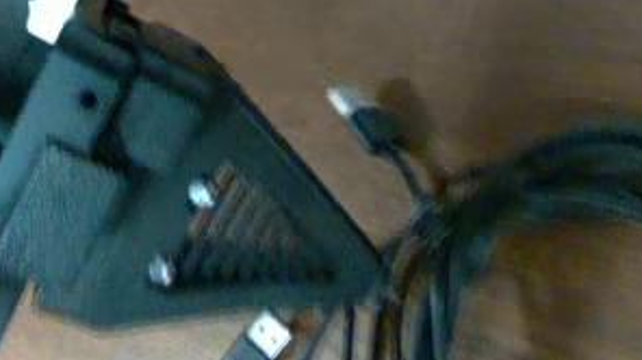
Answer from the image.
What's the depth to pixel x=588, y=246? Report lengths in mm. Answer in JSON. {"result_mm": 192}
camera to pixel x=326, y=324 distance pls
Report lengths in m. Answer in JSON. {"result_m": 0.238}
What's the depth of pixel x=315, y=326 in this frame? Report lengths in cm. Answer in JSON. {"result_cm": 24.0}
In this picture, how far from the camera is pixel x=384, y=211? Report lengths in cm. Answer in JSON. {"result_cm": 23.6}
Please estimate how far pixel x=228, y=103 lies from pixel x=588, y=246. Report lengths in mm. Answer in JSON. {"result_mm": 105}
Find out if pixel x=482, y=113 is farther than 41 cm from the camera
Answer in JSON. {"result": false}
